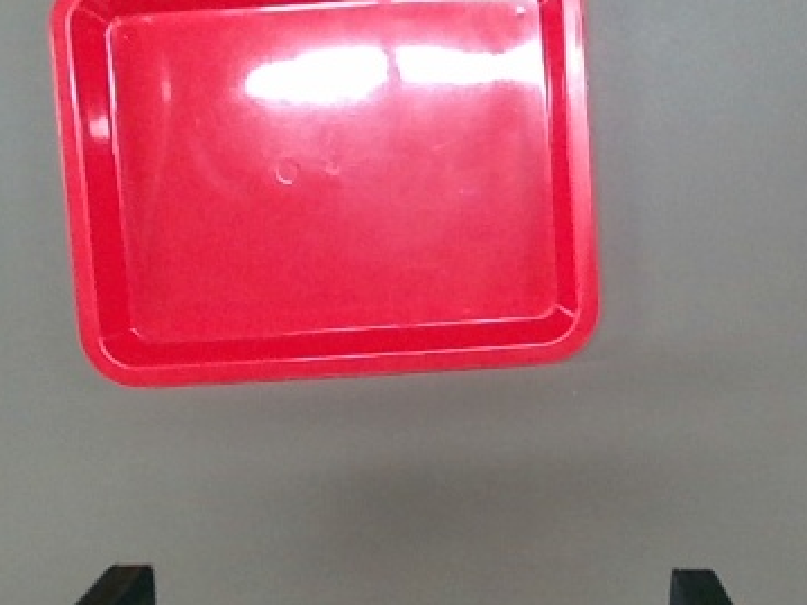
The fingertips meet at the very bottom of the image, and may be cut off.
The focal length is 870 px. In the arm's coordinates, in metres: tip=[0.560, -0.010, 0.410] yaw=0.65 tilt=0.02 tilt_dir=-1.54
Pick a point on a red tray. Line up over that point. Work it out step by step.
Red tray: pixel (324, 151)
Where the gripper would land: (464, 283)
Error right in the picture ≈ -0.089 m
Error up in the picture ≈ 0.089 m
Picture right, in the arm's axes = (cos(yaw), sin(yaw)) = (cos(0.65), sin(0.65)) = (0.796, 0.605)
Picture up, in the arm's axes = (-sin(yaw), cos(yaw)) = (-0.605, 0.796)
Move = error right * picture right + error up * picture up = -0.089 * (0.796, 0.605) + 0.089 * (-0.605, 0.796) = (-0.125, 0.017) m
Target = tip + move = (0.560, -0.010) + (-0.125, 0.017) = (0.435, 0.007) m
Distance to move = sqrt((-0.125)^2 + 0.017^2) = 0.126 m
Lined up to begin with (within 0.02 m)? 0.126 >= 0.02, so no
